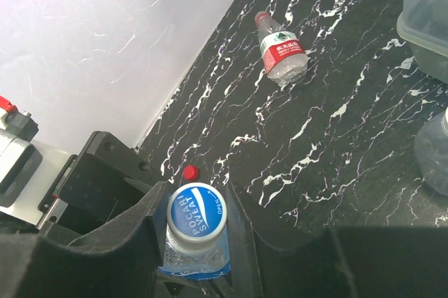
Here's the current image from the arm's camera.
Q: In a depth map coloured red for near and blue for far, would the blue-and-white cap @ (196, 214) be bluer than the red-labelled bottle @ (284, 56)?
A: no
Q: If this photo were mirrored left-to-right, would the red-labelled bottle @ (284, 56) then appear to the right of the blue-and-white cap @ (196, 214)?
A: no
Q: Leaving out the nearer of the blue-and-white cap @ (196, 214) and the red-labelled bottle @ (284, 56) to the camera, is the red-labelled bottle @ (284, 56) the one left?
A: yes
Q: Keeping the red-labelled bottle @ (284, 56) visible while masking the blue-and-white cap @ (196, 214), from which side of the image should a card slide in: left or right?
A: left
